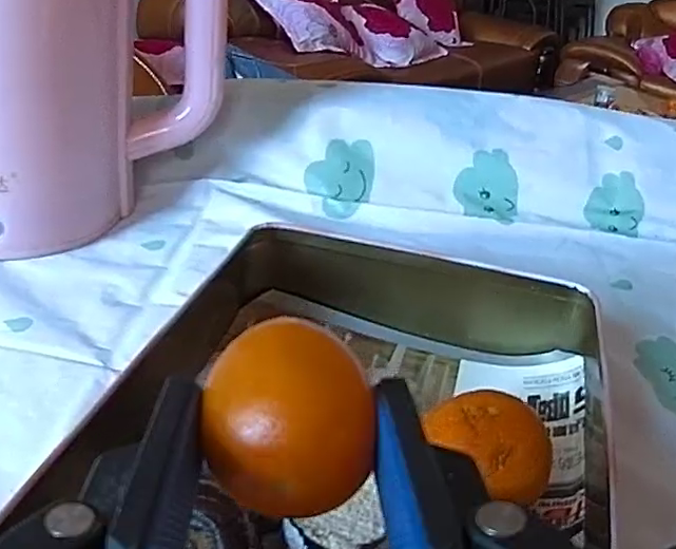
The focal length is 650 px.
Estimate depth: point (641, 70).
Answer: From the lens, point (641, 70) is about 295.1 cm away.
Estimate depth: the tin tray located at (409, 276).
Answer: From the lens, the tin tray located at (409, 276) is about 27.3 cm away.
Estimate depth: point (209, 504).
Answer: From the lens, point (209, 504) is about 16.6 cm away.
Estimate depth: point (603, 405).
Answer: From the lens, point (603, 405) is about 20.4 cm away.
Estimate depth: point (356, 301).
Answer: From the lens, point (356, 301) is about 28.6 cm away.
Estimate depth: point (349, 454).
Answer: From the lens, point (349, 454) is about 10.8 cm away.
